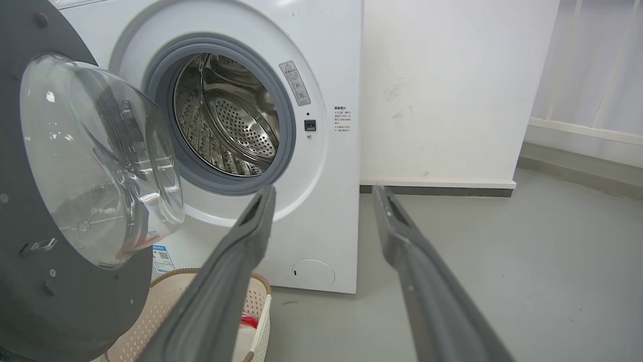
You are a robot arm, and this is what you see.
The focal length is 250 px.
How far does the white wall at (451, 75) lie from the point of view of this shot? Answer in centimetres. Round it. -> Maybe 92 centimetres.
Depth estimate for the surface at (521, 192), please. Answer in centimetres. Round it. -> Depth: 112 centimetres.
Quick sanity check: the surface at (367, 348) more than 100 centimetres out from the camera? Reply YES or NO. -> NO
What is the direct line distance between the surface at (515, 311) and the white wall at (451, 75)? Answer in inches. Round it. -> It comes to 31 inches.
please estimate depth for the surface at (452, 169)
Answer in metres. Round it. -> It's roughly 1.07 metres from the lens.
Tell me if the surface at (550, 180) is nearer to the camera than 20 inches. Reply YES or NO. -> NO
